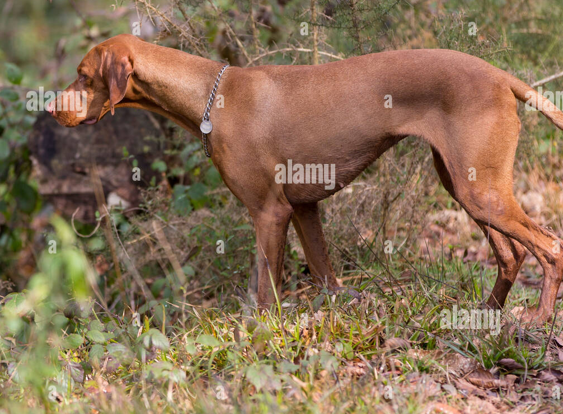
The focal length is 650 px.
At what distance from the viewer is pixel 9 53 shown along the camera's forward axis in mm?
11641

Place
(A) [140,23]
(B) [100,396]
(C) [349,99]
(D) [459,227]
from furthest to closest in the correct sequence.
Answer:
(D) [459,227], (A) [140,23], (C) [349,99], (B) [100,396]

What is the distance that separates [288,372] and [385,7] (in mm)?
2774

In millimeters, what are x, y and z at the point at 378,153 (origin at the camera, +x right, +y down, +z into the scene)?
(583, -326, 3906)

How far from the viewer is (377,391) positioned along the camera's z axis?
315 centimetres

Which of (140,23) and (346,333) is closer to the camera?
(346,333)

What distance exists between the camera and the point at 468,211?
3.68 meters

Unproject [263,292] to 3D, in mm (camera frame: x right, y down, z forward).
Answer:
(-107, 526, 3996)

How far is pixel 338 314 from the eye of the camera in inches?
145

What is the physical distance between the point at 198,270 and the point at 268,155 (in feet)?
5.76

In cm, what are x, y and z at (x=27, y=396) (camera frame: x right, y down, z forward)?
(-133, 100, 347)

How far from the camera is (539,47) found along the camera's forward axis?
622 centimetres

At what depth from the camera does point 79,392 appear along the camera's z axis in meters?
3.55

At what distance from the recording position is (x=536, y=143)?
581 centimetres

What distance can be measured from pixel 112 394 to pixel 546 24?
521 cm

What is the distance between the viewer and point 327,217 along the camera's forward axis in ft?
17.1

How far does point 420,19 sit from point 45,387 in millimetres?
4509

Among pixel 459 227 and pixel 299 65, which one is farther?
pixel 459 227

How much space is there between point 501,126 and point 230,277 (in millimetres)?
2567

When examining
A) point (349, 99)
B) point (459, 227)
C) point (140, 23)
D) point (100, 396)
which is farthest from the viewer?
point (459, 227)

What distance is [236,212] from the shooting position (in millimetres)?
5354

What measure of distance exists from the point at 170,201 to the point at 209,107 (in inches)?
78.3

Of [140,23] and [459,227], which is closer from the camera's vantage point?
[140,23]
